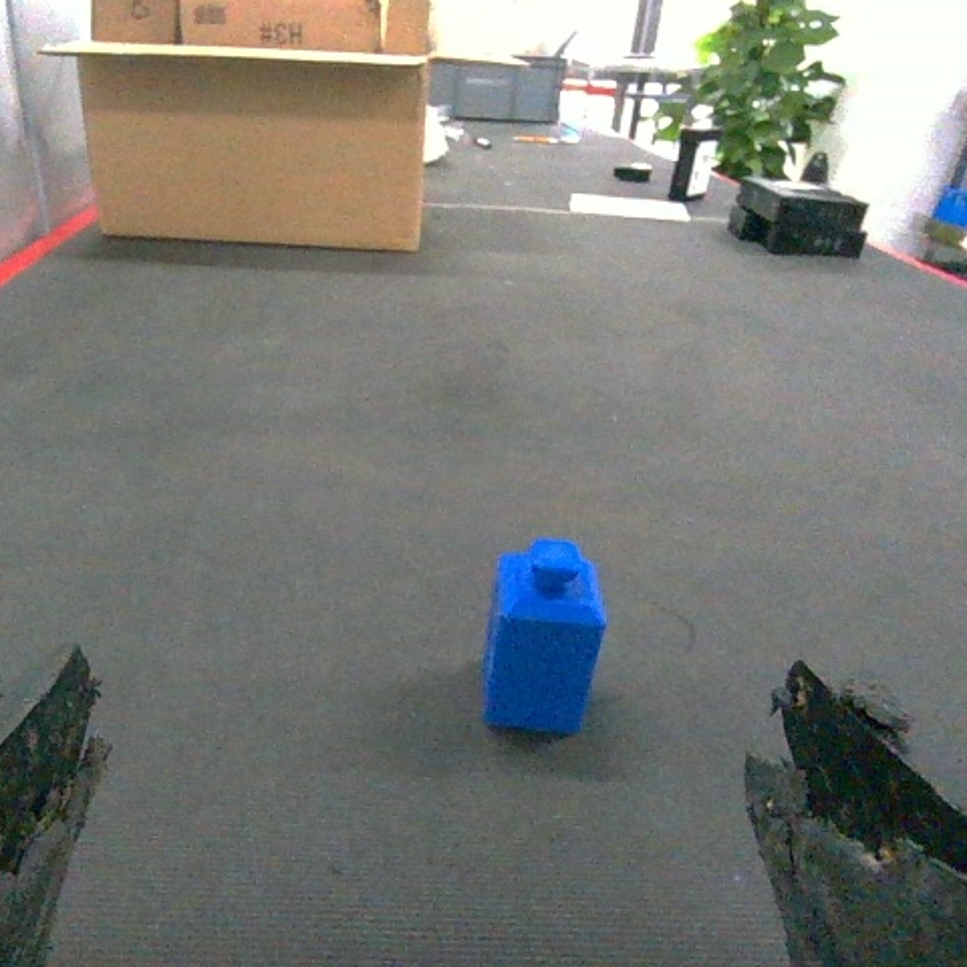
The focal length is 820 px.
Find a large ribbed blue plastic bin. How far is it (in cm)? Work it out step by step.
Position in the image: (546, 629)
Opposite edges: (488, 627), (600, 641)
Apparent span = sqrt((600 - 488)^2 + (641 - 627)^2) = 113 px
True span: about 4.9 cm
Depth = focal length * true span / apparent span = 820 * 4.9 / 113 = 35.6 cm
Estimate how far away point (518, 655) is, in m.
0.36
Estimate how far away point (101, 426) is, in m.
0.65
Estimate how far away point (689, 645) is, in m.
0.44
